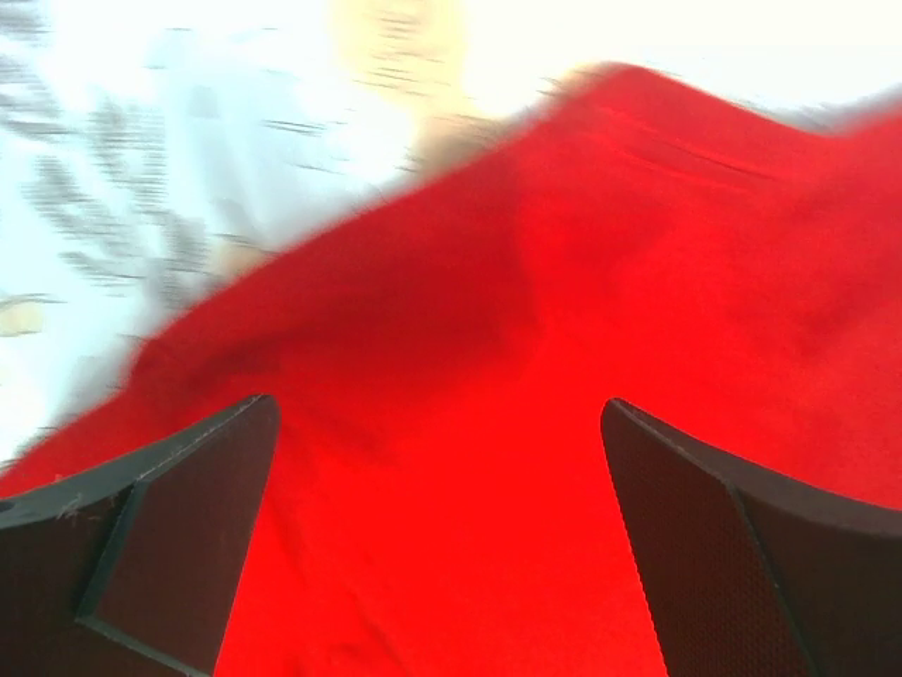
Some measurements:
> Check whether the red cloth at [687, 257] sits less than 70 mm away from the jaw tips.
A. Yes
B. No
B.
